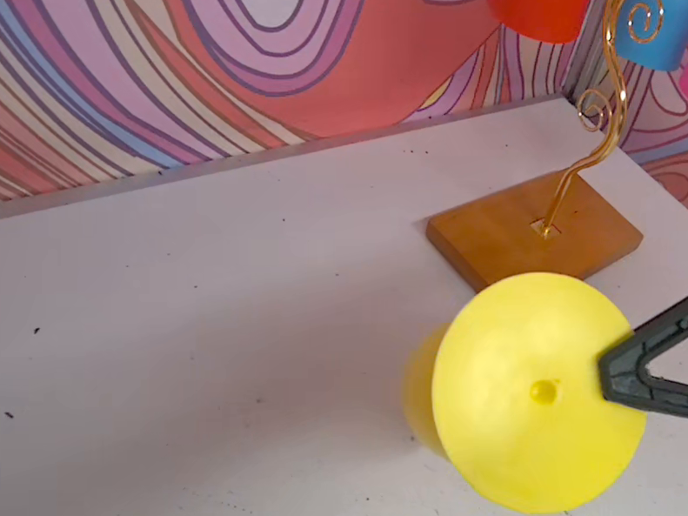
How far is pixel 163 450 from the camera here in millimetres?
411

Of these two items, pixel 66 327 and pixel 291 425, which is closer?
pixel 291 425

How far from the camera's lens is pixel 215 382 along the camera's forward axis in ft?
1.466

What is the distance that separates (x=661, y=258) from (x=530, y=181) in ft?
0.555

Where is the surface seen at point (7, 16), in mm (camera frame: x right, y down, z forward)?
(-209, -146, 505)

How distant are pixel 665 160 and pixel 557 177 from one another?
241 mm

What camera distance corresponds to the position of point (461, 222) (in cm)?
56.2

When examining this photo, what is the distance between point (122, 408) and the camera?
431 millimetres

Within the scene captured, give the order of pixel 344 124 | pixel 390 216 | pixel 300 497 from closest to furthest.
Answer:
pixel 300 497
pixel 390 216
pixel 344 124

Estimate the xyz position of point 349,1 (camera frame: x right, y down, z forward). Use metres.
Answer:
(0.014, -0.224, 0.610)

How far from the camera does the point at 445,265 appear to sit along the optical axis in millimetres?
547

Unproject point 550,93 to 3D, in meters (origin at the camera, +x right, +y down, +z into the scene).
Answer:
(0.300, -0.228, 0.840)

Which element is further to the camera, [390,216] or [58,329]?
[390,216]

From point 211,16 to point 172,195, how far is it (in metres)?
0.141

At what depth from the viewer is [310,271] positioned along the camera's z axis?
0.527m

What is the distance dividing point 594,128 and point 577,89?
110 millimetres

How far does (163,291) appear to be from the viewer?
0.501m

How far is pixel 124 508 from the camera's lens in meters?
0.385

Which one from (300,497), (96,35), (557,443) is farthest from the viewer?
(96,35)

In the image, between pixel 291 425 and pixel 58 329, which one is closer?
pixel 291 425

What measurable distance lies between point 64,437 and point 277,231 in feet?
0.710

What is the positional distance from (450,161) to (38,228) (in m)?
0.366

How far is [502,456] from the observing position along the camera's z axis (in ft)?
0.585
